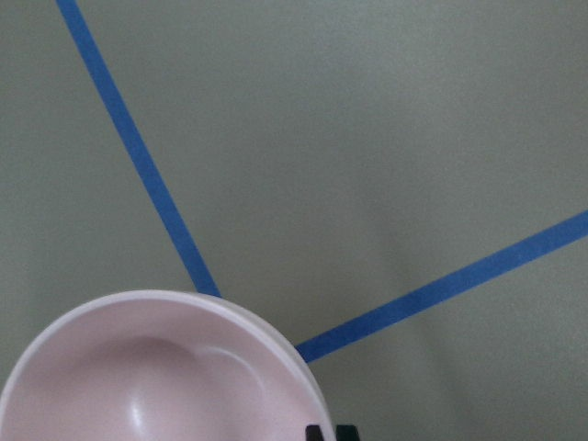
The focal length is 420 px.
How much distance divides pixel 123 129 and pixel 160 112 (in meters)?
0.022

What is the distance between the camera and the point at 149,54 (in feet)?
0.715

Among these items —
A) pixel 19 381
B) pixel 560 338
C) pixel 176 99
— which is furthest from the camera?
pixel 176 99

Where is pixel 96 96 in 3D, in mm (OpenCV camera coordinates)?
(-104, -65, 223)

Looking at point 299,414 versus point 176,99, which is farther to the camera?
point 176,99

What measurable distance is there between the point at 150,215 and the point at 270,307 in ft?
0.255

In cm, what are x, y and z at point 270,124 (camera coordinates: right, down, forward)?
(-1.2, -4.7, 20.9)

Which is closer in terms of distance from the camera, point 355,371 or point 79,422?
point 79,422

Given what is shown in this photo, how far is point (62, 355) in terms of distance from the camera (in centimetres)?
16.5

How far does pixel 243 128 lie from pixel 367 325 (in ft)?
0.373

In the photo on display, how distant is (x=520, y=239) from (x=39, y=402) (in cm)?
21.2

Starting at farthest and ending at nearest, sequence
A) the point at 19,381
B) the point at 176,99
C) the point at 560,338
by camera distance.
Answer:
the point at 176,99, the point at 560,338, the point at 19,381

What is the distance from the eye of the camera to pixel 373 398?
203mm

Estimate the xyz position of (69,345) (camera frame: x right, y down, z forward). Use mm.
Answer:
(-88, 50, 166)

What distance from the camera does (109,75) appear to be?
0.727ft

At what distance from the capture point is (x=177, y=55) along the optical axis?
216mm

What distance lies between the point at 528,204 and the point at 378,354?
3.83 inches

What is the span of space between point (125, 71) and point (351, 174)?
0.423 ft

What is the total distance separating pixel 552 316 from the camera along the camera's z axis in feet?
0.621

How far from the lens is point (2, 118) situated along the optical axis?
231 mm

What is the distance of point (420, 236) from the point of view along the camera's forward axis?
0.199 m

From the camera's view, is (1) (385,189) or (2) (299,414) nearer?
(2) (299,414)

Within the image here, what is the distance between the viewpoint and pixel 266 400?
18.0 centimetres
